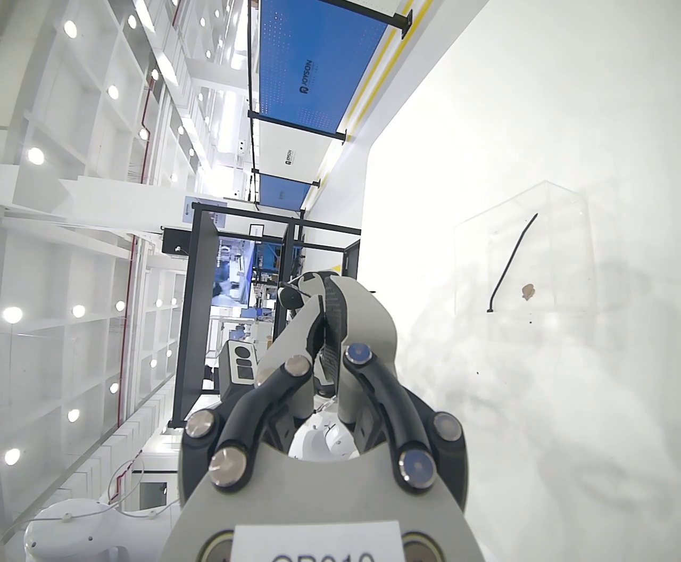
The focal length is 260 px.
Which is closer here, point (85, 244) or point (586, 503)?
point (586, 503)

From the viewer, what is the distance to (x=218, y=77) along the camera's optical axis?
13.428 feet

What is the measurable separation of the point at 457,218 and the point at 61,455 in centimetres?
521.6

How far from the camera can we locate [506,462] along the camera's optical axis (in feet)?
0.720

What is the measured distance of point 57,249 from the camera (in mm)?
3002

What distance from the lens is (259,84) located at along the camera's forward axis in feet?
6.977

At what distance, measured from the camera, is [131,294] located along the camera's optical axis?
4303 mm

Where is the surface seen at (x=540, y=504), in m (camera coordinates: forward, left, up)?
(0.186, -0.164, -0.167)

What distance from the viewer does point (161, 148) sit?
4128 millimetres

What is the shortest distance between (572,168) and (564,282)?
9.2 centimetres

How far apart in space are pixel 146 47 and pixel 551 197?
5.853m

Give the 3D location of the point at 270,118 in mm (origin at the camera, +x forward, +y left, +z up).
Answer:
(2542, 653, 1767)

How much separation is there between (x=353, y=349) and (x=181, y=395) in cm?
103.5

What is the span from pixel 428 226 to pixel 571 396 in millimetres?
255

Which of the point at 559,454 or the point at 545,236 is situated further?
the point at 545,236

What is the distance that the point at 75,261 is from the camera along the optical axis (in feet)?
10.822

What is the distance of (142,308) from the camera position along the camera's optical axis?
441.5 cm

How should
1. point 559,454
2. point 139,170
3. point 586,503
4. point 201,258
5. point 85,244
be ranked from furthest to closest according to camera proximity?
point 139,170 → point 85,244 → point 201,258 → point 559,454 → point 586,503

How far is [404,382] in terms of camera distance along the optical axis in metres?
0.391

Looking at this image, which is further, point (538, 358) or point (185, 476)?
point (538, 358)

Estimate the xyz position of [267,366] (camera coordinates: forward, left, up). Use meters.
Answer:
(0.096, 0.024, -0.029)

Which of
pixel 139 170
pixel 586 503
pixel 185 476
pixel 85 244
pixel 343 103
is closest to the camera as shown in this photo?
pixel 185 476

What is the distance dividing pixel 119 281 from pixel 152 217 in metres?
1.630
